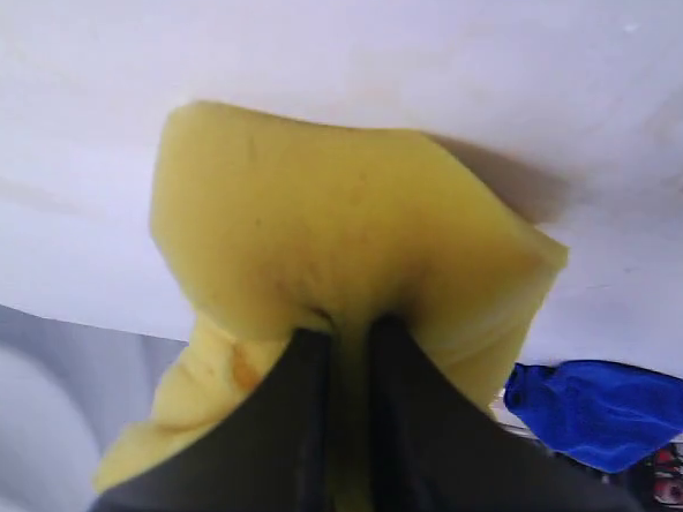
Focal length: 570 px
Which is farther from the spot the photo was taken from, the spot at pixel (568, 428) or the spot at pixel (68, 1)?
Answer: spot at pixel (568, 428)
